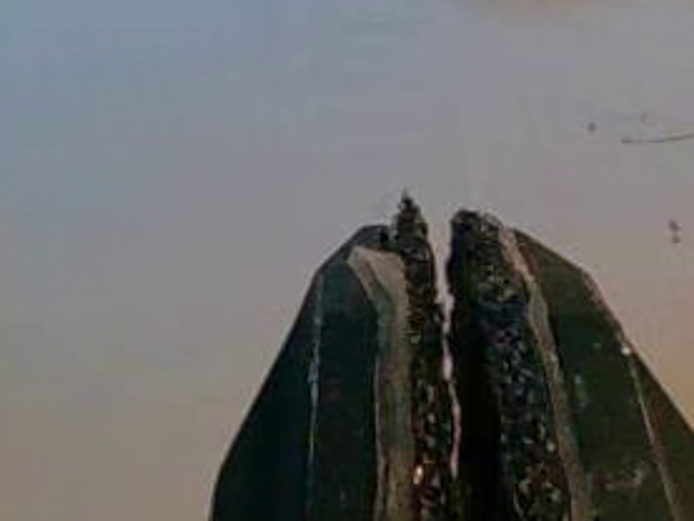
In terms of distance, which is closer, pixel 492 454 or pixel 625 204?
pixel 492 454

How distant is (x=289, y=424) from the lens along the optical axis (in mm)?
79

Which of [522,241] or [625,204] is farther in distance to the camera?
[625,204]

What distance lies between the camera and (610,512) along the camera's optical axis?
7.4 centimetres

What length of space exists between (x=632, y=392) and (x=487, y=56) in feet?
0.353

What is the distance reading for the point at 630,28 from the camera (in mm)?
178

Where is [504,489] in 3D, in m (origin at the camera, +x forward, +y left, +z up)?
(0.078, -0.012, -0.017)

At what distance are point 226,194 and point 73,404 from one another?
0.064 m

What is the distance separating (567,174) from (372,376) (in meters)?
0.122

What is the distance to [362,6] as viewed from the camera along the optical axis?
173mm

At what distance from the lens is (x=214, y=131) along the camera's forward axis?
18.8 centimetres

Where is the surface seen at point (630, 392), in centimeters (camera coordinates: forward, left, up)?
(8.4, -2.3, -1.0)

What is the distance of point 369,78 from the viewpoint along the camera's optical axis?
0.598ft

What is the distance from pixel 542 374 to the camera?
84 mm

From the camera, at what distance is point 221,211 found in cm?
19.8

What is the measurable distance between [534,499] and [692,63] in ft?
0.423

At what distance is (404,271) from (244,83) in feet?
0.312

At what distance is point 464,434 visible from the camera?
0.090 meters

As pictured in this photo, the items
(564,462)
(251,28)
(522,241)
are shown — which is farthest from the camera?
(251,28)

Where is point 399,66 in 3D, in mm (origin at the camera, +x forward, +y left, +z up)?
(181, -10, 35)

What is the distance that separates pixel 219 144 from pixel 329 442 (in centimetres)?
12.0

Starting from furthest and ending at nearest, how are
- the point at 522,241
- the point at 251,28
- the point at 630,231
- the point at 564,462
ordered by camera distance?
the point at 630,231
the point at 251,28
the point at 522,241
the point at 564,462

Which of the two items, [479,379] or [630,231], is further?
[630,231]
